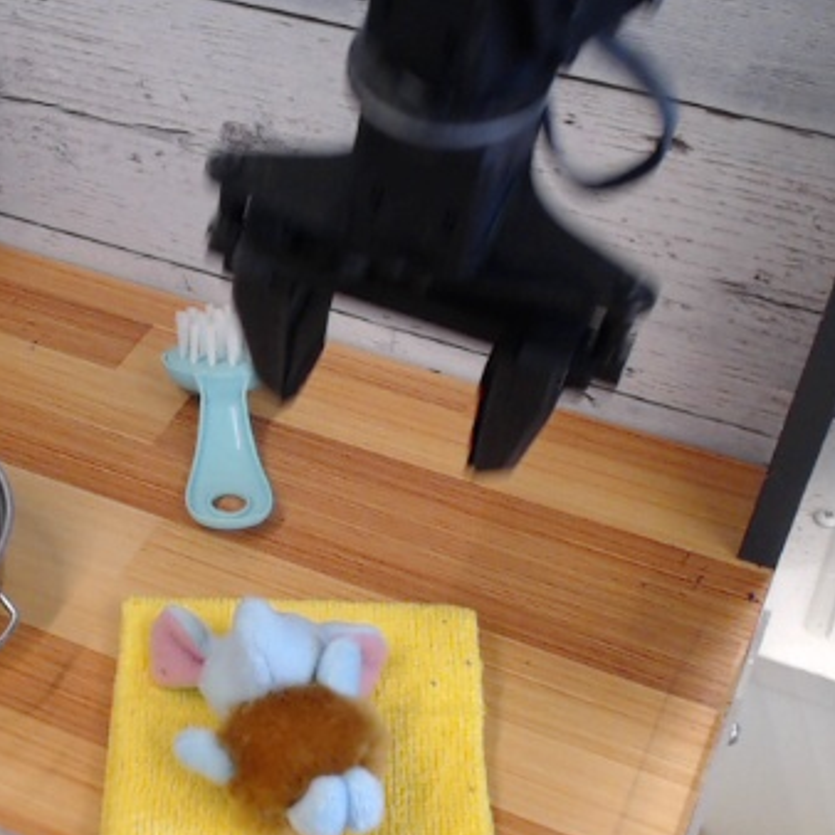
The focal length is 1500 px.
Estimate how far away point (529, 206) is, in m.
0.334
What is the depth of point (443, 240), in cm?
31.7
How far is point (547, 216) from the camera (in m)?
0.332
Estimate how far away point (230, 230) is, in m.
0.355
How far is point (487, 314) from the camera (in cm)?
34.0
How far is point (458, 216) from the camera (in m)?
0.310
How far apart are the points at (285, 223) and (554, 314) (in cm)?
6.5
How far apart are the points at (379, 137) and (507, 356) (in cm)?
6.0
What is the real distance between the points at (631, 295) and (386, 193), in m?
0.057
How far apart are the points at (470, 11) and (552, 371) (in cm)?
9.0
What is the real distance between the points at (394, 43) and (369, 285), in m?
0.071
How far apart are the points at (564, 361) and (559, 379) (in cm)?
0.5
